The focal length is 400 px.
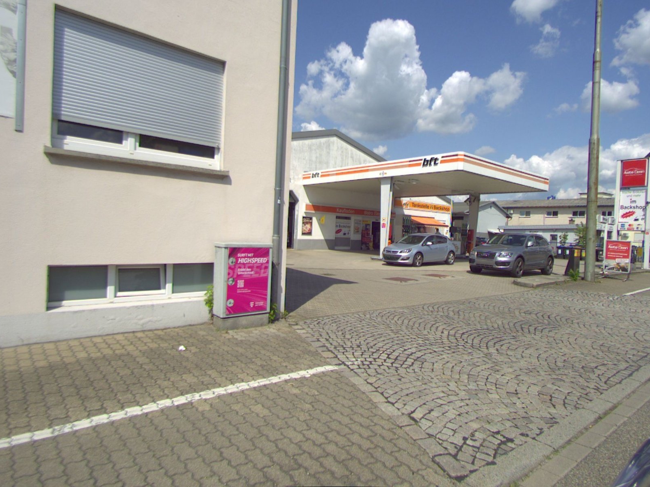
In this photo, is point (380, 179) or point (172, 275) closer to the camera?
point (172, 275)

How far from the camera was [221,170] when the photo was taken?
560 cm

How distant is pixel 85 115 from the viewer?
4.73 metres

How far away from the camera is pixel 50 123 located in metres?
4.47

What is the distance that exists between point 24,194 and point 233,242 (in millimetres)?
2336

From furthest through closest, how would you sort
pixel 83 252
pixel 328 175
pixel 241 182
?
pixel 328 175 → pixel 241 182 → pixel 83 252

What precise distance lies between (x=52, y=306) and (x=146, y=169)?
184cm

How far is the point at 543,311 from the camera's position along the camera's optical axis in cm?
803

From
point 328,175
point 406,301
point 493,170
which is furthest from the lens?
point 328,175

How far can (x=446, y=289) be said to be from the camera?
35.4 ft

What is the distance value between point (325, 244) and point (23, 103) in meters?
24.2

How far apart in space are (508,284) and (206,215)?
10.0 m

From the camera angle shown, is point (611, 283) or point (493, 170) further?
point (493, 170)

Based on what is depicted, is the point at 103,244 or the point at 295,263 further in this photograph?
the point at 295,263

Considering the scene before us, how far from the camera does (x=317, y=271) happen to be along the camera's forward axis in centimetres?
1464

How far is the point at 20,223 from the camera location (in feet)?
14.3

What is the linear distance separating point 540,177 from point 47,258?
2358cm

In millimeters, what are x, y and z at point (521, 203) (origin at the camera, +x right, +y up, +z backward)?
(36196, 7098, -72911)

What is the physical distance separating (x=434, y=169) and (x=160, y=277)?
15394 millimetres

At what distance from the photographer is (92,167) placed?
4.75 metres

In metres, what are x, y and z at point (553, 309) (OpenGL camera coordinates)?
(4.80, -1.34, -8.33)

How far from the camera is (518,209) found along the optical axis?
239ft

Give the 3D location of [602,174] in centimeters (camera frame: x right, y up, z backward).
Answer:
(979, 233, -1390)
